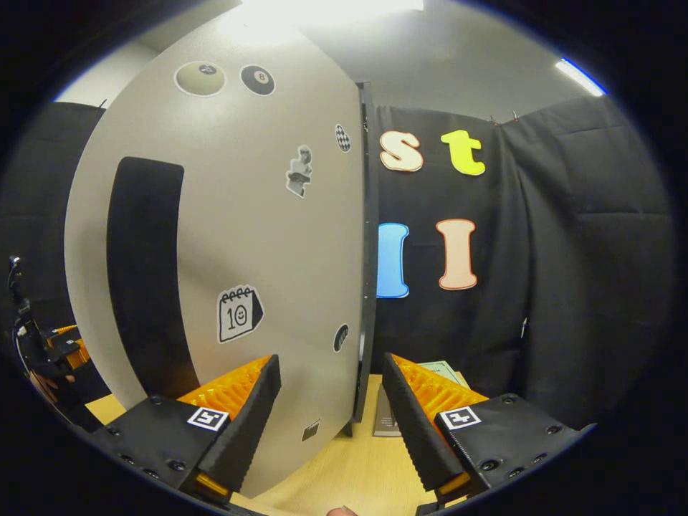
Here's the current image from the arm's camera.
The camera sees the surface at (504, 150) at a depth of 71.3 centimeters.
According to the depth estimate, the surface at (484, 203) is 76.1 centimeters from the camera.
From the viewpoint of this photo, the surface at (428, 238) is 79.2 centimeters away.
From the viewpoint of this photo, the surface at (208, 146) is 10.8 centimeters away.
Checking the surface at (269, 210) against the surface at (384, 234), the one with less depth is the surface at (269, 210).
